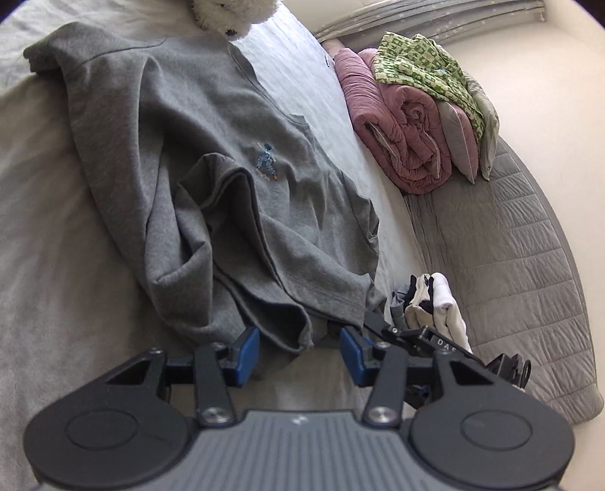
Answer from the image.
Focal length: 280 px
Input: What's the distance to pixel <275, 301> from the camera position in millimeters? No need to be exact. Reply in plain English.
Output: Relative to the camera, pixel <275, 301> sits at a depth of 192 mm.
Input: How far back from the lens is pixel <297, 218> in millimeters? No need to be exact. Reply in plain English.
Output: The depth of pixel <297, 218> is 322 mm.
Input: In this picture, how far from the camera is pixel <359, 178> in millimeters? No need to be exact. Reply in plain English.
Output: Pixel <359, 178> has a depth from the camera of 630 mm.
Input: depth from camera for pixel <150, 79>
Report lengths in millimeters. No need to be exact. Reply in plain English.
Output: From the lens, pixel <150, 79> is about 143 mm away.
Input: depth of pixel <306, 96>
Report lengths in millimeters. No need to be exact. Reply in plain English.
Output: The z-distance from the camera to pixel <306, 96> is 542 mm.
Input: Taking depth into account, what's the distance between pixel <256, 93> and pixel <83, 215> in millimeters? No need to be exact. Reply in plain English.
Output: A straight line from pixel <256, 93> to pixel <83, 215> would be 264 mm long.
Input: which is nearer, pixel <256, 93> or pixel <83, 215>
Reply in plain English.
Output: Of pixel <256, 93> and pixel <83, 215>, the one in front from the camera's view is pixel <83, 215>.
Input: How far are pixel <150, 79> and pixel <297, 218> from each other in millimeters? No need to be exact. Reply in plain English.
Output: The distance of pixel <150, 79> from pixel <297, 218> is about 218 mm.
